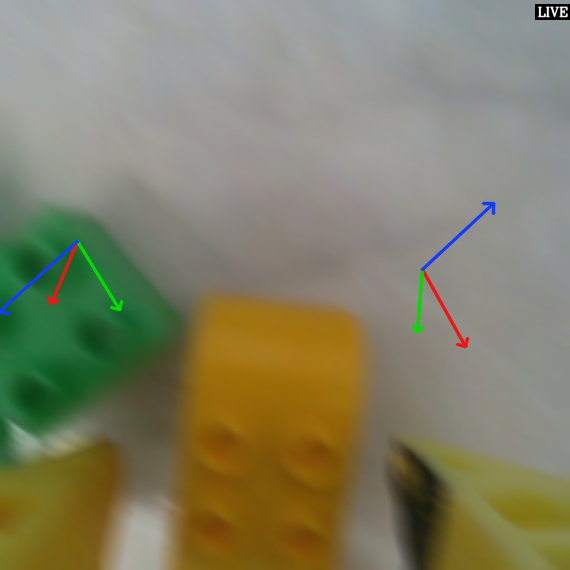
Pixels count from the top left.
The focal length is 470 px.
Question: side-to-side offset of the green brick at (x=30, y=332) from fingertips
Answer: Roughly 41 millimetres left for the green brick at (x=30, y=332).

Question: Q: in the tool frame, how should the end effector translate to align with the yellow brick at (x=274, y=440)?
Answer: 3 millimetres right and 11 millimetres up.

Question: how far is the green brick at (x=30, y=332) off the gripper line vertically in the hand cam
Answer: That's 28 millimetres up, gripper frame.

